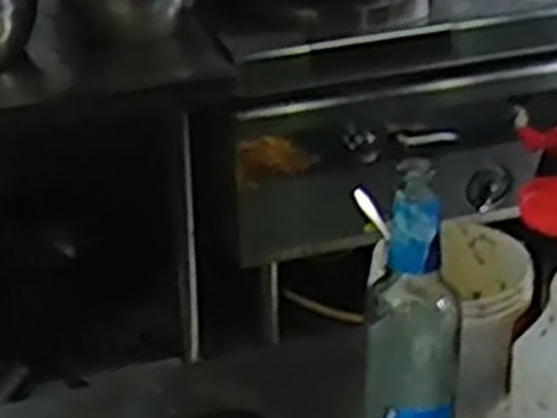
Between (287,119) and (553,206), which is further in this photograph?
(287,119)

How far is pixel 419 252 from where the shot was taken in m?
0.664

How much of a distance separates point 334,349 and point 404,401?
0.155 m

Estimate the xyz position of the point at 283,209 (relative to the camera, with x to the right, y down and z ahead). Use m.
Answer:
(0.008, 0.001, 1.759)

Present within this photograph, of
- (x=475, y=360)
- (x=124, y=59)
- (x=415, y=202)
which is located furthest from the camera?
(x=124, y=59)

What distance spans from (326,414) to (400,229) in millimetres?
259

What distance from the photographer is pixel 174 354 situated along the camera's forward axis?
1877 millimetres

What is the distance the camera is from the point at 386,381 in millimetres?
737

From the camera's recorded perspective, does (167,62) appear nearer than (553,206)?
No

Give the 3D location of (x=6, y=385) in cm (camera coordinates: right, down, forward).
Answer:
(-43.2, 27.9, 160.8)

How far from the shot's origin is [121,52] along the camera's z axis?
1625 mm

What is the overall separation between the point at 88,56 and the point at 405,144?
0.551 m

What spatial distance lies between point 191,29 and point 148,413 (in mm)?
926

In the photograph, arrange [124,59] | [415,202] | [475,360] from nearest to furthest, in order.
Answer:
[415,202]
[475,360]
[124,59]

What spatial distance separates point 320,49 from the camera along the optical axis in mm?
1616

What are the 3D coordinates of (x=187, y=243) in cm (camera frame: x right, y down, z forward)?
(-15.8, 5.9, 176.2)

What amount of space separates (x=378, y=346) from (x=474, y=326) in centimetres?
10.4

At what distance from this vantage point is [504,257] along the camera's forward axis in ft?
2.796

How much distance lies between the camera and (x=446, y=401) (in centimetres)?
74.3

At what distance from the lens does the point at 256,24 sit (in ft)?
6.018

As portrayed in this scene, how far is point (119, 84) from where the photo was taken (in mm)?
1661

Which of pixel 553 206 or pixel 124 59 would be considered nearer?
pixel 553 206

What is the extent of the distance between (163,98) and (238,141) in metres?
0.142
